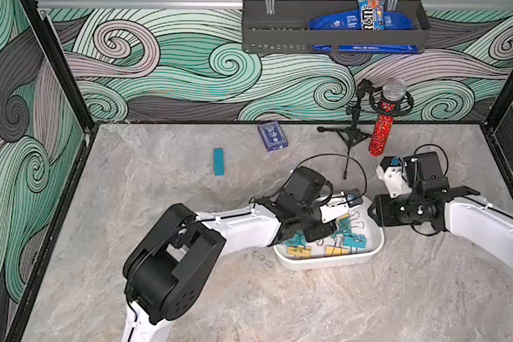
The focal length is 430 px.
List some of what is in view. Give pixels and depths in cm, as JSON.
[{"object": "blue card box", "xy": [273, 137], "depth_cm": 118.0}, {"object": "black microphone tripod stand", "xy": [368, 98], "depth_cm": 97.2}, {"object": "red glitter microphone", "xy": [393, 92], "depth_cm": 92.4}, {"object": "blue package in shelf", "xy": [341, 20], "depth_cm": 94.9}]
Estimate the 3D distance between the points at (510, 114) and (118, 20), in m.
1.072
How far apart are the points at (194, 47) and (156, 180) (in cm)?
35.9
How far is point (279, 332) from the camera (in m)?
0.855
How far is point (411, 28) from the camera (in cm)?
94.4
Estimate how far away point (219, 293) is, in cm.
91.1
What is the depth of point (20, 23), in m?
0.970
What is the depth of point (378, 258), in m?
0.962
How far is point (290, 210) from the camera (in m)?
0.785
